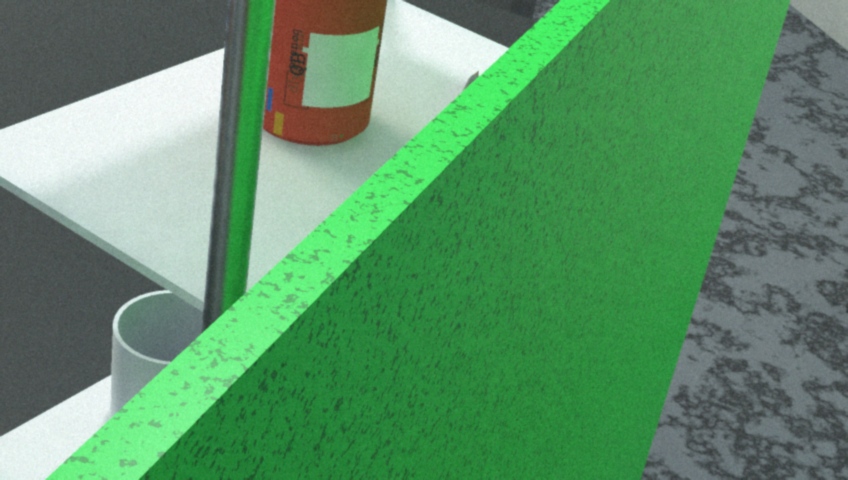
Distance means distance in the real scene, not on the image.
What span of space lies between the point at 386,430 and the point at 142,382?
39.1 centimetres

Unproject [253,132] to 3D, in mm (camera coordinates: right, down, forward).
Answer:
(-79, -50, 648)

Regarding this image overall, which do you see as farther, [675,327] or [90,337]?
[675,327]

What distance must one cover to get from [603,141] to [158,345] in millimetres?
382

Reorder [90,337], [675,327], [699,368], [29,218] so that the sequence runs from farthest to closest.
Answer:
[699,368]
[675,327]
[29,218]
[90,337]

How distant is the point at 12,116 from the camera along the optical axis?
133.9cm

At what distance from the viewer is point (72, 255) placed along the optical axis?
1.162 metres

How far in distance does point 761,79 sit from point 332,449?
46.67 inches

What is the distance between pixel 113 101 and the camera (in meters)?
0.884

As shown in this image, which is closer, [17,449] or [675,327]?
[17,449]

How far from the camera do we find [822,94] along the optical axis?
3.824 meters

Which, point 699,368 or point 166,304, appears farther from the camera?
point 699,368

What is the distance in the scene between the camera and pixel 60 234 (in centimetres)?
118.5

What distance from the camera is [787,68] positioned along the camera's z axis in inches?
155.08

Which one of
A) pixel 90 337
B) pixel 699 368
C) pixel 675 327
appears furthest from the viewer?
pixel 699 368

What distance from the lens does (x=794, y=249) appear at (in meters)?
3.094

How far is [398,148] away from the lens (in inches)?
34.98

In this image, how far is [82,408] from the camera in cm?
99.6

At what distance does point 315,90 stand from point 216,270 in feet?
0.637

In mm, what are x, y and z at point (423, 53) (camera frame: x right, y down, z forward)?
(0, -135, 1013)

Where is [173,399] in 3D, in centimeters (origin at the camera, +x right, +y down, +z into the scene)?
(-7.2, 4.6, 39.9)

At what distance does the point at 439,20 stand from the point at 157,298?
0.300 meters

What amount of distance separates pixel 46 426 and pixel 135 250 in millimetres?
279
